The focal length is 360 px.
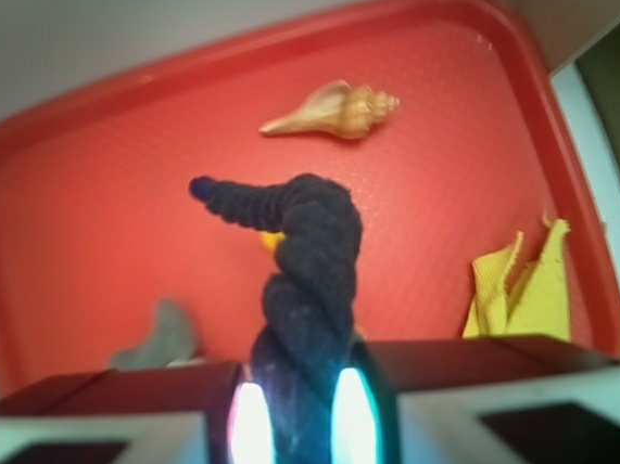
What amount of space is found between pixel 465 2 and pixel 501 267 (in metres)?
0.181

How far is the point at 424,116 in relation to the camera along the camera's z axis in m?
0.244

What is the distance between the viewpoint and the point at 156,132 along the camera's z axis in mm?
243

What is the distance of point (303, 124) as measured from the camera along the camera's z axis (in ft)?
0.773

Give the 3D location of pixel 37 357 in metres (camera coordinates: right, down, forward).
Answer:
(-0.189, 0.087, 0.229)

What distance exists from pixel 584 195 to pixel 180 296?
0.269 metres

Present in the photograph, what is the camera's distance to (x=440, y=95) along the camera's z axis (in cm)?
24.6

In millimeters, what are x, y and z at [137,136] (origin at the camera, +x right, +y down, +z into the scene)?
(-119, -67, 243)

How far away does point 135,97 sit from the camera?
0.240 m

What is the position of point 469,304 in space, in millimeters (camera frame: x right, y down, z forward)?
(104, 47, 232)

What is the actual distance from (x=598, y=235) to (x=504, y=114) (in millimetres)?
100

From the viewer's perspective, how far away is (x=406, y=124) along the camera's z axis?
0.800 feet

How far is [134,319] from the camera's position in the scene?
9.11 inches

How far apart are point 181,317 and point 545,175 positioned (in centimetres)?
25.3

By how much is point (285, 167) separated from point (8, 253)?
0.206 m

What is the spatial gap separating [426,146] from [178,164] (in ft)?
0.549

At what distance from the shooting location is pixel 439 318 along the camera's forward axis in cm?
23.1

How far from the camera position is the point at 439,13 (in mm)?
246
